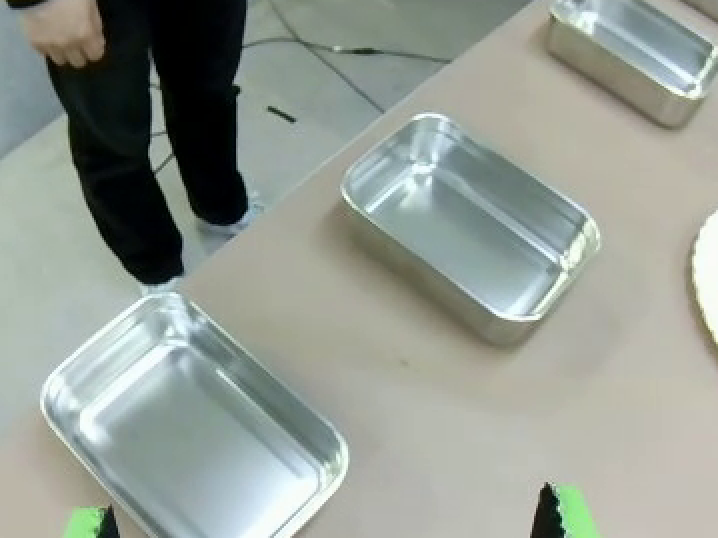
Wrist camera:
Find the depth of the end pan at (x=195, y=437). A rough figure will do.
Answer: Roughly 19 inches.
Along the viewing direction, how far away is the surface at (x=425, y=243)? A rough figure will do.
Answer: 23 inches from the camera.
Does the surface at (x=47, y=429) or the surface at (x=7, y=141) sit farther from the camera?
Answer: The surface at (x=7, y=141), by depth.
What distance is the surface at (x=467, y=533) from the camera at? A rough figure will do.
Answer: The depth is 18 inches.
What's the camera depth reading for the surface at (x=249, y=167)? A rough figure will do.
Answer: About 69 inches.
Please estimate how far the surface at (x=467, y=533) lies from the end pan at (x=195, y=437). A rough figure will do.
Answer: It comes to 8 inches.
